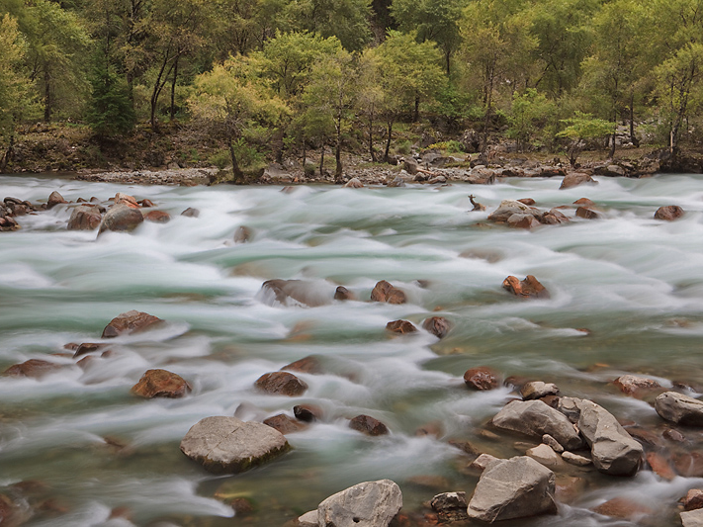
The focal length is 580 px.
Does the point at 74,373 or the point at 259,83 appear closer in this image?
the point at 74,373

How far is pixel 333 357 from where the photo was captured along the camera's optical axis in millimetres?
8426

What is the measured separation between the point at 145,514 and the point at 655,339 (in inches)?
298

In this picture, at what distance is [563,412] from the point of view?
6.08 meters

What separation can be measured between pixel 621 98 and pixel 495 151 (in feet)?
30.4

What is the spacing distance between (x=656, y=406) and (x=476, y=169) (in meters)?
31.9

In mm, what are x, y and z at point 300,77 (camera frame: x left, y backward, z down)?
(3443, -38474, -12427)

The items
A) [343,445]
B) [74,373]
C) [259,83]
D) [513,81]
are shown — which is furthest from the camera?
[513,81]

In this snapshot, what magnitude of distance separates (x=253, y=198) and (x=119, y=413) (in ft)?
64.2

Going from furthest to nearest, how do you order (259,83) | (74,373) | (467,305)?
(259,83) > (467,305) > (74,373)

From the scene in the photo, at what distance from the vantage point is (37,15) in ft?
135

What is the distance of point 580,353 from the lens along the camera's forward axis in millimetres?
8343

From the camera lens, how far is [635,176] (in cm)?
3136

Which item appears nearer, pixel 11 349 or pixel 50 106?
pixel 11 349

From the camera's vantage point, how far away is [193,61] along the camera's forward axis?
5588cm

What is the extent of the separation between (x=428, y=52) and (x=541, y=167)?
19773 mm

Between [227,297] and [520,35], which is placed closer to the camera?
[227,297]

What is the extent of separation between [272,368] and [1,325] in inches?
207

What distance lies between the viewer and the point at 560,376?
746 cm

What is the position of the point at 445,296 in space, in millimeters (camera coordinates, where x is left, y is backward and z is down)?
(-1847, -11387, 642)

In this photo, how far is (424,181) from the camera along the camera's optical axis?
107 ft

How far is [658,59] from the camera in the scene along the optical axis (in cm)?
3777

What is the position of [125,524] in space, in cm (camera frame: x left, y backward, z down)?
(184, -466, 213)
